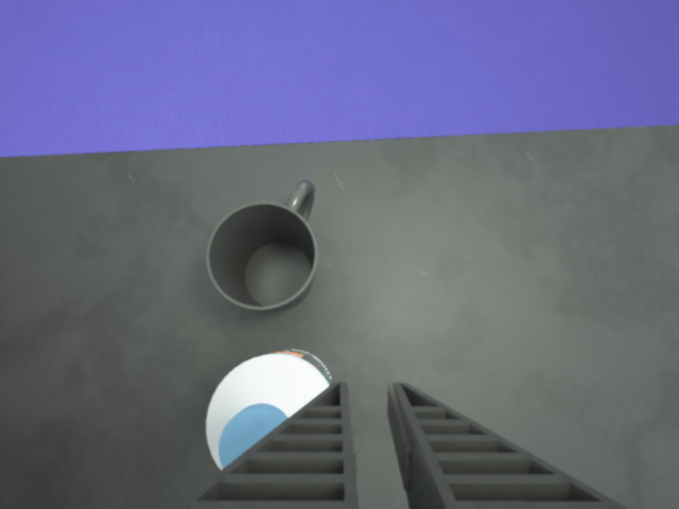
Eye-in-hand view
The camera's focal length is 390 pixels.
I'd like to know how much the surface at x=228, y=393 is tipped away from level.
Approx. 56°.
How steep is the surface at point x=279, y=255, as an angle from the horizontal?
Approx. 0°.
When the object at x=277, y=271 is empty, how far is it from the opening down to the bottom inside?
Approx. 8.6 centimeters.
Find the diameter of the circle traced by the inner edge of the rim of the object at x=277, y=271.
Approx. 6.8 centimeters.
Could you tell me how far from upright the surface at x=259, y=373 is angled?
Approx. 34°.
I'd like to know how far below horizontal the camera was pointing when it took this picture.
Approx. 78°.
